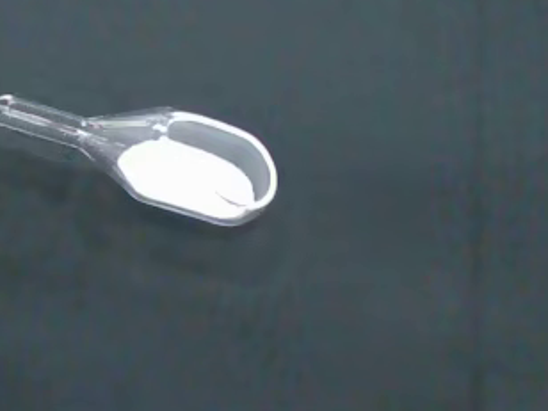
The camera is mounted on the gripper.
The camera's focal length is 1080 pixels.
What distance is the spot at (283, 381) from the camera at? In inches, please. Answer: The spot at (283, 381) sits about 14.8 inches away.
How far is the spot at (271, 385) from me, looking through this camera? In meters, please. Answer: 0.374 meters from the camera.
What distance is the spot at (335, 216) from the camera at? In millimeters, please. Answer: I'd estimate 419 millimeters.
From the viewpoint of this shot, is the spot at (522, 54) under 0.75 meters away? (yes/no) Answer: yes
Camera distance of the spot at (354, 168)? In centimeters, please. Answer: Close to 43.3 centimeters.
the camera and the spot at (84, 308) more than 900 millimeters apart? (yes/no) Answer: no
